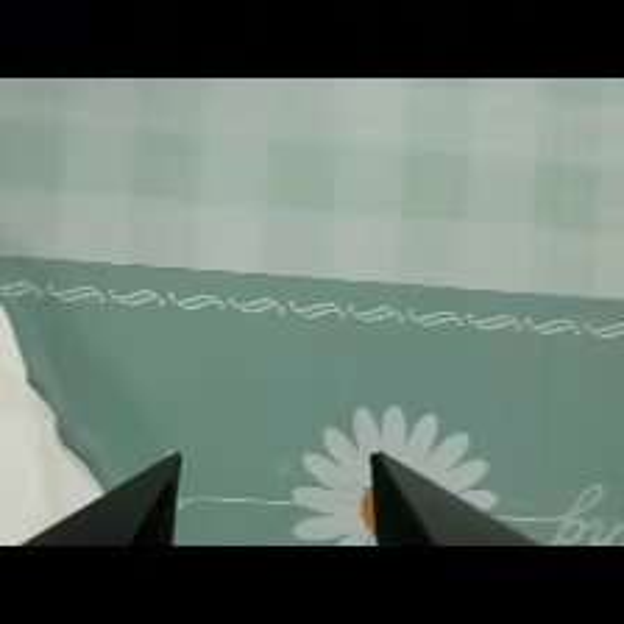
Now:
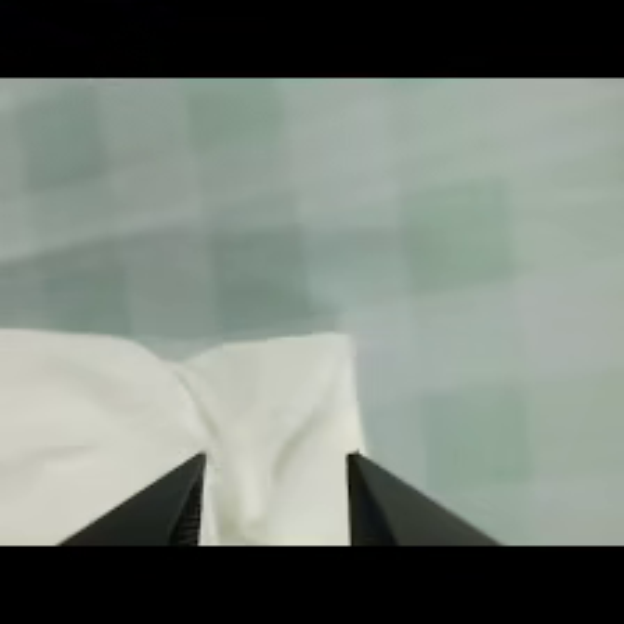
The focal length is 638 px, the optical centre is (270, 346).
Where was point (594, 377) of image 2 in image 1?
[493, 165]
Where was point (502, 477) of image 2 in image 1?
[424, 217]
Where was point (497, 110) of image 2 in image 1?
out of view
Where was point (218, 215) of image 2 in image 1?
out of view
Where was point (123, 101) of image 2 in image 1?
out of view
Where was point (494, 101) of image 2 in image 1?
out of view
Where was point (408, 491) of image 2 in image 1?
on the gripper
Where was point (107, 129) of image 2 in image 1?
out of view
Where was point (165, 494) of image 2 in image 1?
on the gripper
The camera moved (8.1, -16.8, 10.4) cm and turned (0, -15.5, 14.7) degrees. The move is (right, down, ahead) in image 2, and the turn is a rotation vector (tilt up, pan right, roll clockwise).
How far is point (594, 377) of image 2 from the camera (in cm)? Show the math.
Match in image 1: (493, 165)
Lens distortion: small
With the camera's turn undone = (493, 165) rotated by (0, 15.5, -14.7) degrees = (646, 59)
Disparity in y = 59 - 377 = -318 px
Pixels from centre = 59 - 346 = -287 px
Depth = (focal length * move down - pixels from centre * move ahead) / disparity = (638 * (-16.8) - (-287) * 10.4) / (-318) = (-10718.4 - (-2984.8)) / (-318) = -7733.6 / (-318) = 24.3 cm
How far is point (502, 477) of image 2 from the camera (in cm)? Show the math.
Match in image 1: (424, 217)
Lens distortion: small
With the camera's turn undone = (424, 217) rotated by (0, 15.5, -14.7) degrees = (578, 142)
Disparity in y = 142 - 477 = -335 px
Pixels from centre = 142 - 346 = -204 px
Depth = (focal length * move down - pixels from centre * move ahead) / disparity = (638 * (-16.8) - (-204) * 10.4) / (-335) = (-10718.4 - (-2121.6)) / (-335) = -8596.8 / (-335) = 25.7 cm
